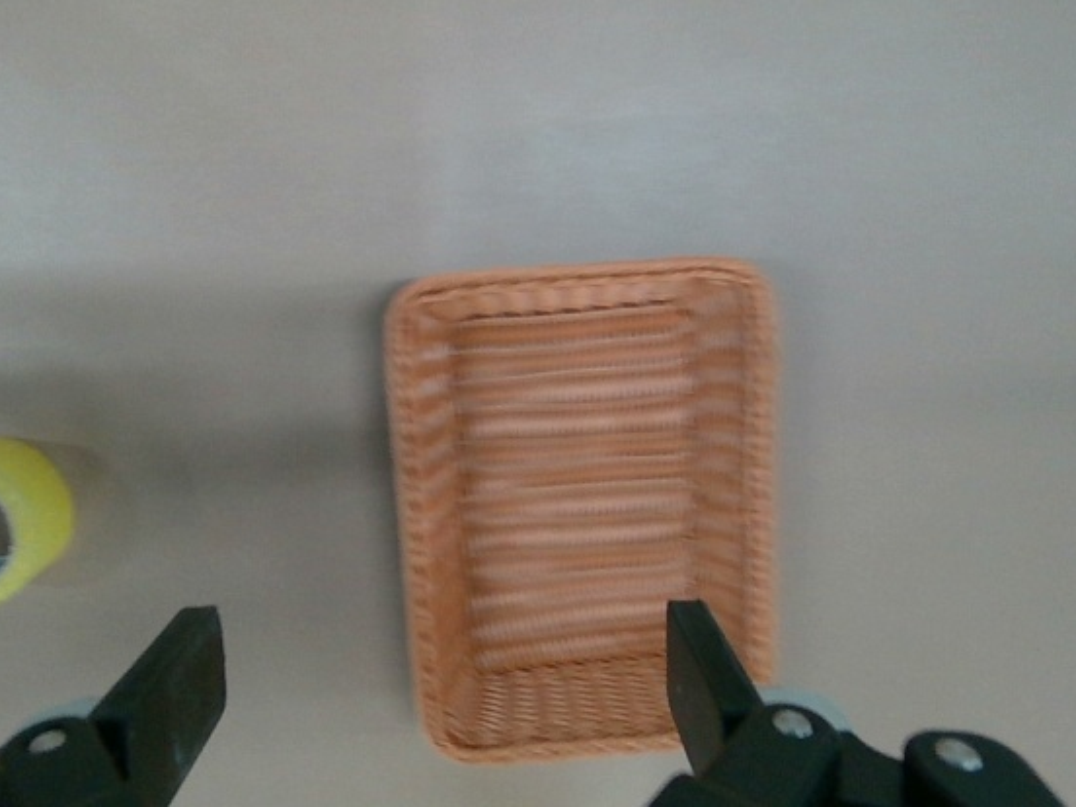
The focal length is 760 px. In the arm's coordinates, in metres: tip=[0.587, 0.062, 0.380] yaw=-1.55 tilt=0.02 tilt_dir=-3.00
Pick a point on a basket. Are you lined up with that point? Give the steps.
Basket: at (579, 408)
Going straight down, the gripper lands at: (474, 355)
Gap right in the image ≈ 0.075 m
Gap up in the image ≈ -0.040 m
Image right, in the arm's axes = (cos(yaw), sin(yaw)) = (cos(-1.55), sin(-1.55)) = (0.021, -1.000)
Image up, in the arm's axes = (-sin(yaw), cos(yaw)) = (1.000, 0.021)
Move = gap right × image right + gap up × image up = 0.075 × (0.021, -1.000) + (-0.040) × (1.000, 0.021) = (-0.038, -0.076) m
New position = tip + move = (0.587, 0.062) + (-0.038, -0.076) = (0.549, -0.014) m
Length of the move = √((-0.038)² + (-0.076)²) = 0.085 m
Lined up (within 0.02 m)? 0.085 ≥ 0.02, so no
